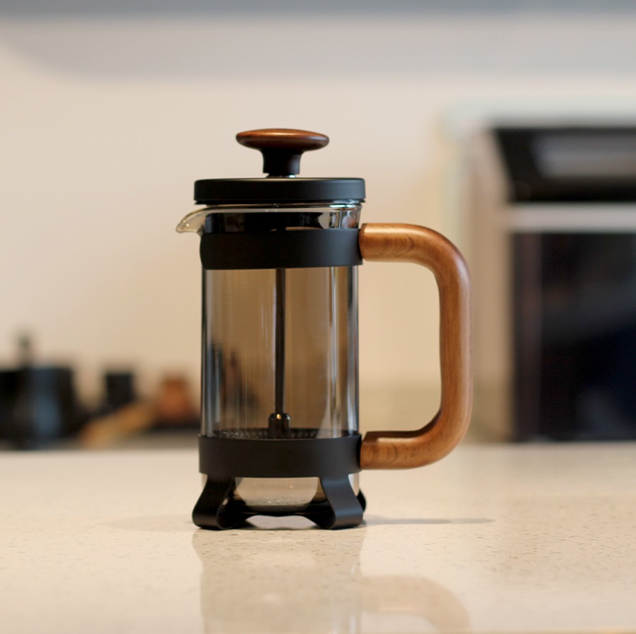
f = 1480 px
Checking: how far is the glass body from my camera right now? (Unit: m) Answer: 0.688 metres
camera to the french press distance pls
(Unit: m) Answer: 0.692 metres
the camera and the metal plunger rod seen at (278, 412) less than 0.4 metres apart? Yes or no? Answer: No
From the camera, how far is the wooden handle seen at (449, 347)? (Unit: m) Answer: 0.693 metres
From the viewpoint of this shot, is the black lid seen at (279, 174) under 0.3 metres away? Yes or no? Answer: No
